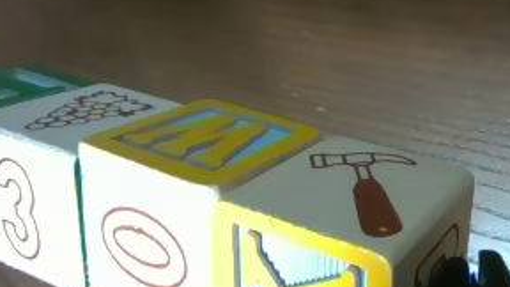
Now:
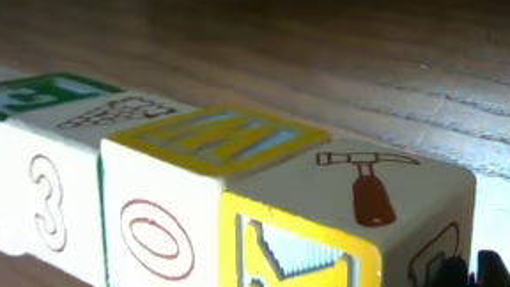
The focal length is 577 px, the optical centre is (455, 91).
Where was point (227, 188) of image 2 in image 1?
moved
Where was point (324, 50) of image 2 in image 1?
hidden
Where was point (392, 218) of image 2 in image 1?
on the gripper
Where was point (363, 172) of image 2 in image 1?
on the gripper
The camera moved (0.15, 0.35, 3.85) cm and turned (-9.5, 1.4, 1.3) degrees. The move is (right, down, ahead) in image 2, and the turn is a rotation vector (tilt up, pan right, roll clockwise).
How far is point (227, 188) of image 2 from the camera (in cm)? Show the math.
Same point in image 1: it moved, so can't triangulate
Depth by eye ≈ 9.2 cm
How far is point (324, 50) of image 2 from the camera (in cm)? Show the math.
Same point in image 1: hidden, so can't triangulate
Depth by eye ≈ 18.4 cm
